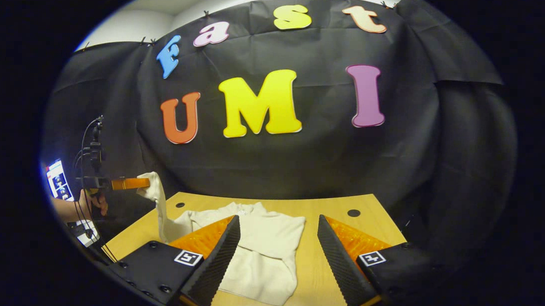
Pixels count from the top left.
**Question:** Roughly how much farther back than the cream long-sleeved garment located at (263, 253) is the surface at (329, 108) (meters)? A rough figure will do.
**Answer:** Roughly 0.23 m

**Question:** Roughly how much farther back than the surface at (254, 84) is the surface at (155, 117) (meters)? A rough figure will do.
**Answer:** Roughly 0.15 m

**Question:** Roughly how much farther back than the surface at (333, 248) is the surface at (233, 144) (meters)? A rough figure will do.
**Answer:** Roughly 0.65 m

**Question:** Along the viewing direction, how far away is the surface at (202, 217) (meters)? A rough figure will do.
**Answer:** Roughly 0.63 m

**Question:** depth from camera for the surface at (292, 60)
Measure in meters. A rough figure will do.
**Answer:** Roughly 0.60 m

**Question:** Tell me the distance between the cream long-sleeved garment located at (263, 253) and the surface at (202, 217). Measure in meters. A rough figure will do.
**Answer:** Roughly 0.38 m

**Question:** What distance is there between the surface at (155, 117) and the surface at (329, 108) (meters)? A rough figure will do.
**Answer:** Roughly 1.01 m

